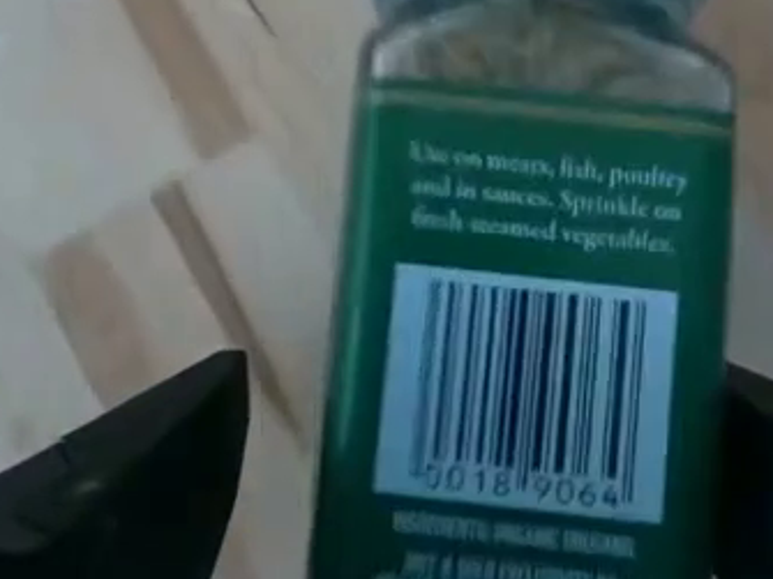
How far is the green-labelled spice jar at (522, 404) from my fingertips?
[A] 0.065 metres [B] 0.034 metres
[B]
